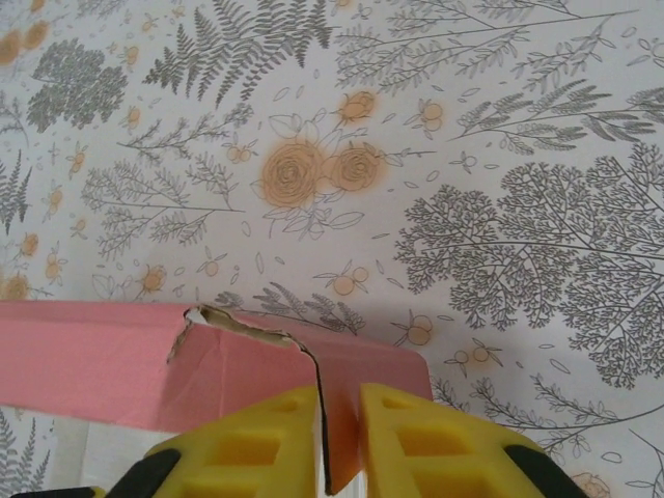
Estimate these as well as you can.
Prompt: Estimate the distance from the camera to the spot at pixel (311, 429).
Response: Approx. 0.070 metres

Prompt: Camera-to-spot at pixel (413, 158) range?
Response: Approx. 0.222 metres

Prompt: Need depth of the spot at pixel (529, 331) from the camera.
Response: Approx. 0.185 metres

